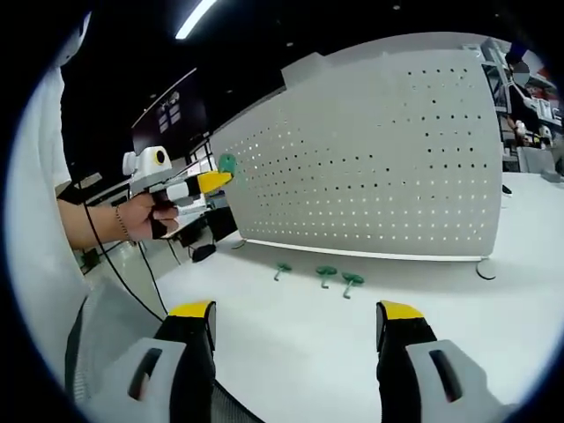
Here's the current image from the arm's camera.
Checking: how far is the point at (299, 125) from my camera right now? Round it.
34 cm.
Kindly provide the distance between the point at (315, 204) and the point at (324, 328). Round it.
25 cm.
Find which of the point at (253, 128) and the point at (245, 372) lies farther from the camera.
The point at (253, 128).
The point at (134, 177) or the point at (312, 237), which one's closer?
The point at (134, 177).
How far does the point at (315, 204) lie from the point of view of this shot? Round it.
40 cm.
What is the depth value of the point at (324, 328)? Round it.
23 cm.
